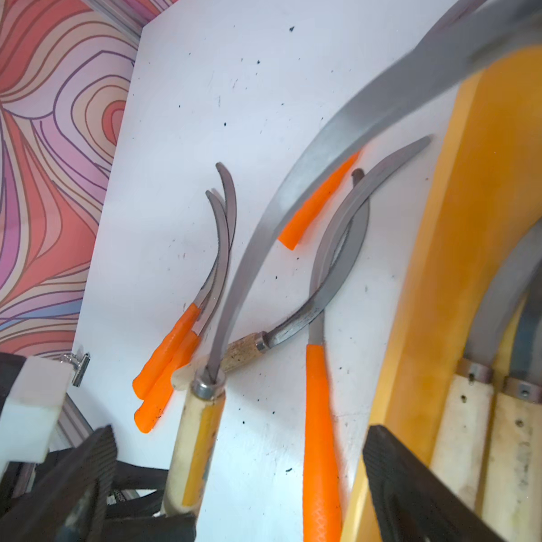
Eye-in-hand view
(1) How far past the fingertips, in the pointing direction, is the grey blade at (541, 306) in inches? Answer in JSON.
Solution: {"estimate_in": 3}
(2) What's the lateral misalignment of the metal ferrule at (523, 390) relative to the jaws in inches? Answer in JSON. Use signs: + is right.
Solution: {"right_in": 6}
(3) The grey blade at (541, 306) is on the left or the right of the end effector? Answer in JSON.
Solution: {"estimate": "right"}
(4) How much more forward travel do the fingers need to be level with the metal ferrule at (523, 390) in inches? Answer in JSON.
Solution: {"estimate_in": 2}
